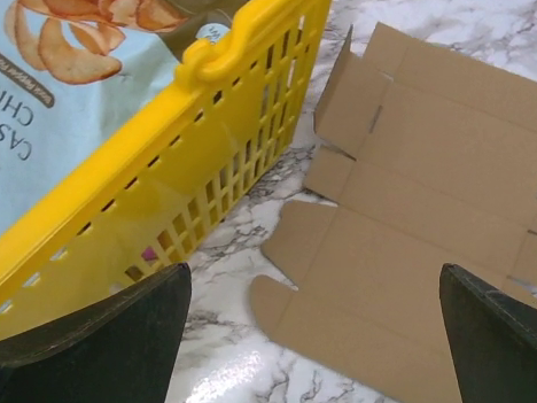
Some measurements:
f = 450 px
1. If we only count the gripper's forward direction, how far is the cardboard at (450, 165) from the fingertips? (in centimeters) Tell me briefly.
Roughly 25.1 cm ahead of the tips.
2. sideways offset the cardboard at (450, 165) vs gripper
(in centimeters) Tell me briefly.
Approximately 12.6 cm to the right.
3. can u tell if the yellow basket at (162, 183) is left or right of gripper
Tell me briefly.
I'd say left.
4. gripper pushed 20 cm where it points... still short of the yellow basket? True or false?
False.
